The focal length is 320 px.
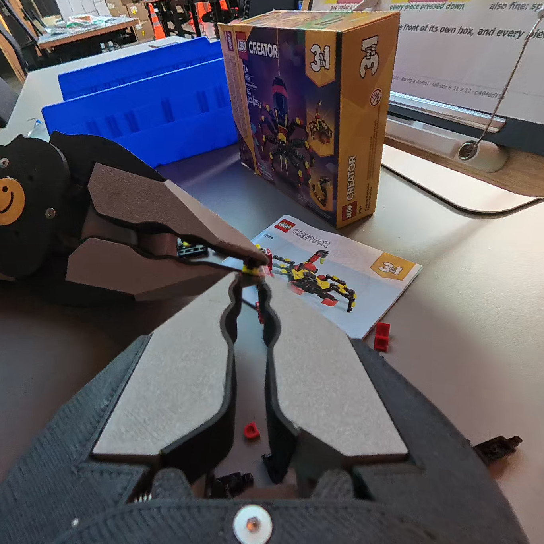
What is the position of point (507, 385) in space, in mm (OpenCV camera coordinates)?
(126, 63, 176)

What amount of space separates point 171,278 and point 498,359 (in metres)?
0.19

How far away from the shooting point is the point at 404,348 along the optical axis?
19.9 centimetres

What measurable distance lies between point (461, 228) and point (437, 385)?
155 mm

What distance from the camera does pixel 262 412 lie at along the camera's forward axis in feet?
0.58

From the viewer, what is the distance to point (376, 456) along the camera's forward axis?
6.2cm

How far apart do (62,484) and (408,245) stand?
27.2 cm

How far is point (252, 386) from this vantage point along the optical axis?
0.623 feet

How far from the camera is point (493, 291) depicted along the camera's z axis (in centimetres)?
22.6

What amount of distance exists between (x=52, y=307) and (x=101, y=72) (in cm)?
44.7

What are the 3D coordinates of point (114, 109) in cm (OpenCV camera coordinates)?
(-18.9, -18.9, 39.3)

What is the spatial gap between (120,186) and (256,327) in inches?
4.82

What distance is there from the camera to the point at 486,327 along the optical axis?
20.5 centimetres

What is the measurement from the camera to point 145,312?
24.8 centimetres

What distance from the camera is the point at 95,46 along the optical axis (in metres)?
2.55

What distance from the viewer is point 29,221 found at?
0.540 ft

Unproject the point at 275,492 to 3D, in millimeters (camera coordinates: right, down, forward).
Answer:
(2, 109, 146)
